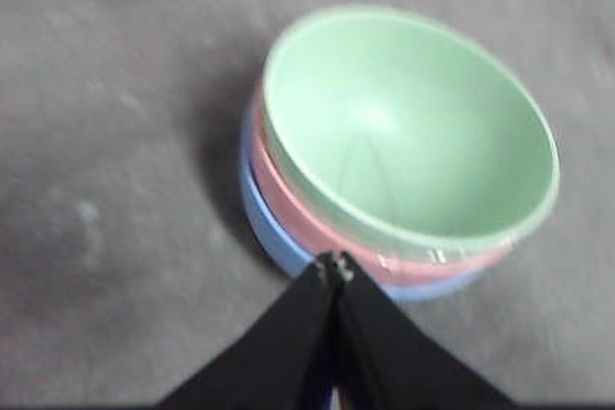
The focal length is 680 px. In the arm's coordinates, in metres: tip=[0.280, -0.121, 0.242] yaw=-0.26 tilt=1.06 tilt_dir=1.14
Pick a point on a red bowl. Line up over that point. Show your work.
Red bowl: pixel (291, 200)
Going straight down, the gripper lands: below the picture
Gap right in the picture ≈ 0.020 m
Gap up in the picture ≈ 0.106 m
Picture right, in the arm's axes = (cos(yaw), sin(yaw)) = (cos(-0.26), sin(-0.26)) = (0.966, -0.257)
Picture up, in the arm's axes = (-sin(yaw), cos(yaw)) = (0.257, 0.966)
Move = gap right × picture right + gap up × picture up = 0.020 × (0.966, -0.257) + 0.106 × (0.257, 0.966) = (0.047, 0.097) m
Goal = tip + move = (0.280, -0.121) + (0.047, 0.097) = (0.327, -0.024) m
Length of the move = √(0.047² + 0.097²) = 0.108 m
Lined up before the move (within 0.02 m)? 0.108 ≥ 0.02, so no
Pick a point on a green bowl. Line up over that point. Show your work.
Green bowl: pixel (407, 129)
Going straight down, the gripper lands: below the picture
Gap right in the picture ≈ 0.101 m
Gap up in the picture ≈ 0.201 m
Picture right, in the arm's axes = (cos(yaw), sin(yaw)) = (cos(-0.26), sin(-0.26)) = (0.966, -0.257)
Picture up, in the arm's axes = (-sin(yaw), cos(yaw)) = (0.257, 0.966)
Move = gap right × picture right + gap up × picture up = 0.101 × (0.966, -0.257) + 0.201 × (0.257, 0.966) = (0.149, 0.168) m
Goal = tip + move = (0.280, -0.121) + (0.149, 0.168) = (0.429, 0.047) m
Length of the move = √(0.149² + 0.168²) = 0.225 m
Lined up before the move (within 0.02 m)? 0.225 ≥ 0.02, so no
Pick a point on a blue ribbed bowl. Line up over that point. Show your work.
Blue ribbed bowl: pixel (264, 233)
Going straight down, the gripper lands: below the picture
Gap right in the picture ≈ 0.016 m
Gap up in the picture ≈ 0.109 m
Picture right, in the arm's axes = (cos(yaw), sin(yaw)) = (cos(-0.26), sin(-0.26)) = (0.966, -0.257)
Picture up, in the arm's axes = (-sin(yaw), cos(yaw)) = (0.257, 0.966)
Move = gap right × picture right + gap up × picture up = 0.016 × (0.966, -0.257) + 0.109 × (0.257, 0.966) = (0.043, 0.101) m
Goal = tip + move = (0.280, -0.121) + (0.043, 0.101) = (0.323, -0.020) m
Length of the move = √(0.043² + 0.101²) = 0.110 m
Lined up before the move (within 0.02 m)? 0.110 ≥ 0.02, so no
